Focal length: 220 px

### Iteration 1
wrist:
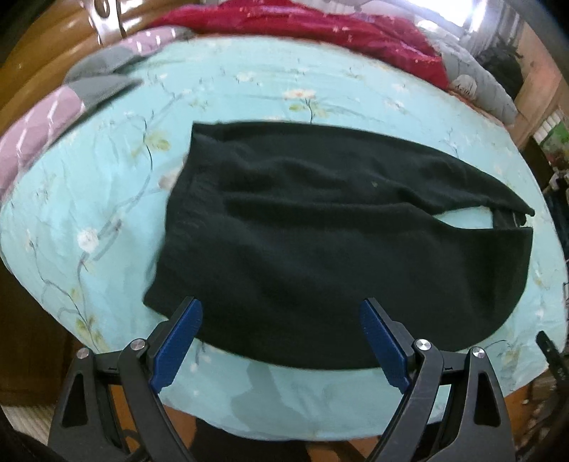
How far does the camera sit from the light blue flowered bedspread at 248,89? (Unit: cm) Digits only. 34.4
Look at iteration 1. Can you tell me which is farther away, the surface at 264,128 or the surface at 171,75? surface at 171,75

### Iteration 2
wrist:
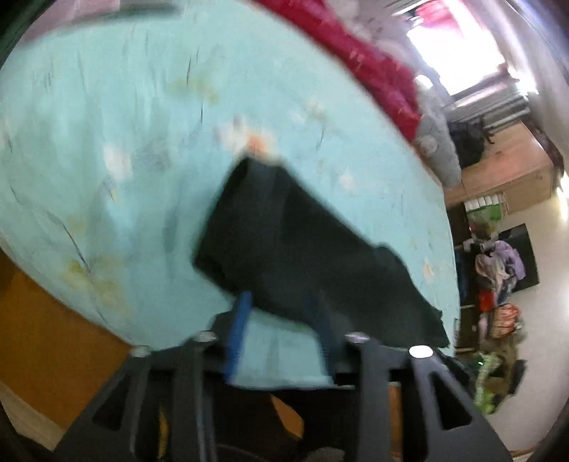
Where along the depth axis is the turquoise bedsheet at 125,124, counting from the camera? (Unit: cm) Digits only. 14.9
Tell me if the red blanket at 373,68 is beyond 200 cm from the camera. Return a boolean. False
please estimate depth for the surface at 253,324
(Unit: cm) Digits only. 18.3
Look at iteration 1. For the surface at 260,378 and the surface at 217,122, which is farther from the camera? surface at 217,122

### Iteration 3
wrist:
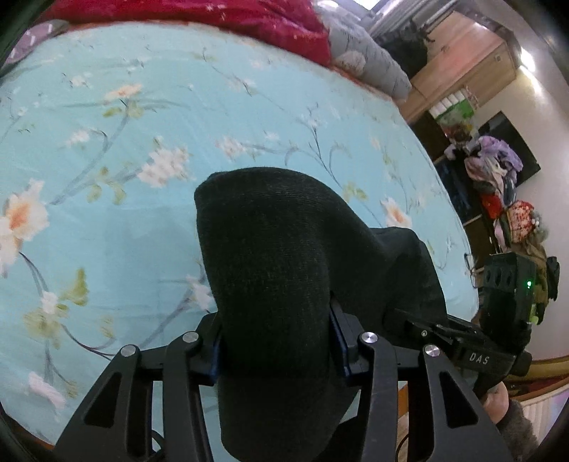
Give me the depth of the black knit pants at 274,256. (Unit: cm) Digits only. 9.0
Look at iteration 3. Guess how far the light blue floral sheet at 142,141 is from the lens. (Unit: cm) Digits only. 21.7
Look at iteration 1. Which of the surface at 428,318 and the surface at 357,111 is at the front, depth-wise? surface at 428,318
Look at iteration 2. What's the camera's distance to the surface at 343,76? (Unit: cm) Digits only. 62.9
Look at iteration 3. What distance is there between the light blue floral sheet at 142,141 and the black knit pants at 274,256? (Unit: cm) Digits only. 24.9
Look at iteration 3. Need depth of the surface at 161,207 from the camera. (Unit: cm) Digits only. 20.0
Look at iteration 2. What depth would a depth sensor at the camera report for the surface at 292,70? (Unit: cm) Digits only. 39.8
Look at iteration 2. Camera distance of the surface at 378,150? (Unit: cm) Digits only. 54.2
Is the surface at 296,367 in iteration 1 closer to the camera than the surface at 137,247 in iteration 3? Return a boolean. True
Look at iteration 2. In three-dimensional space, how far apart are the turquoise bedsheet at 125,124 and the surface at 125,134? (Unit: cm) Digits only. 1.4
